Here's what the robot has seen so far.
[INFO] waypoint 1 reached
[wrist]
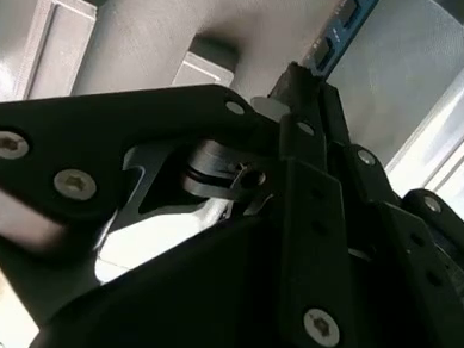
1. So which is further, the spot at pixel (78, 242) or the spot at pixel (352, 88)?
The spot at pixel (352, 88).
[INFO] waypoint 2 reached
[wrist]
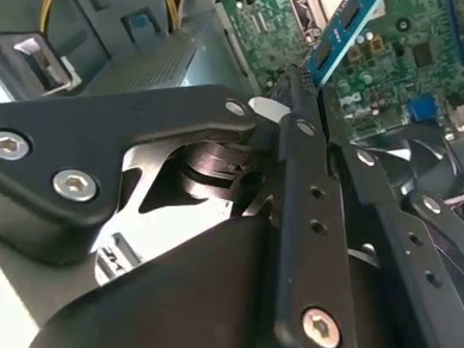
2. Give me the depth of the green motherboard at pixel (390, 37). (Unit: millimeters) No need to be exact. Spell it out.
Three hundred fifty-three millimetres.
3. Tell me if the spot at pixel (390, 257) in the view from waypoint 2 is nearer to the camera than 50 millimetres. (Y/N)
N.
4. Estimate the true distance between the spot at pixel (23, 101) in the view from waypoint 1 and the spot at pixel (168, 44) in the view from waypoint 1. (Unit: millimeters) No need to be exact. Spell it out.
Seventy-eight millimetres.
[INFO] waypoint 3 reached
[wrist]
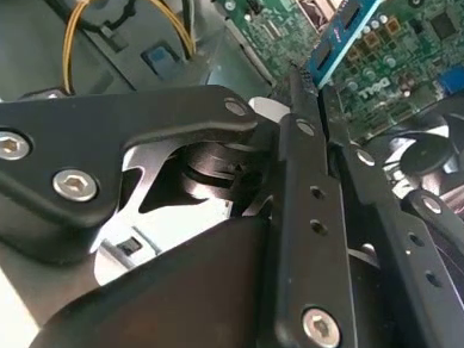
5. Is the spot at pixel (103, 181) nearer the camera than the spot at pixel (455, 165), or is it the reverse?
The spot at pixel (103, 181).
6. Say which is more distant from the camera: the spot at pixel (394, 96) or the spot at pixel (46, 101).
The spot at pixel (394, 96).
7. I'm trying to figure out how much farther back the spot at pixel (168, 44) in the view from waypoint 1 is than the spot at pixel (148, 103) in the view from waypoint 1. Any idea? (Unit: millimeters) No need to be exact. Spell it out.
Fifty-six millimetres.
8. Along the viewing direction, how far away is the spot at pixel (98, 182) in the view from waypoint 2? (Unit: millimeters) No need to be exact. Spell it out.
Eighty-one millimetres.
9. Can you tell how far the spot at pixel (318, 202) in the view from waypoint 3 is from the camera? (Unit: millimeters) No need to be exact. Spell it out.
Ninety-five millimetres.
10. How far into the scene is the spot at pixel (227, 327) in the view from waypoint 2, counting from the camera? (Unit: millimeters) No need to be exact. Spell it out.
Seventy-one millimetres.
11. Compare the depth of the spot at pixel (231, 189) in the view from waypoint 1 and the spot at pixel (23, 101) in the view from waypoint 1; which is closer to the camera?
The spot at pixel (23, 101) in the view from waypoint 1.
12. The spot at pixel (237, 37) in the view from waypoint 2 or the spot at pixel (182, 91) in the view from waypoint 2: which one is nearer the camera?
The spot at pixel (182, 91) in the view from waypoint 2.
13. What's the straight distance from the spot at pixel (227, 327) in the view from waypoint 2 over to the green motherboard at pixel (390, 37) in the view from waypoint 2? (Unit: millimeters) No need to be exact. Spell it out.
Three hundred thirty-four millimetres.
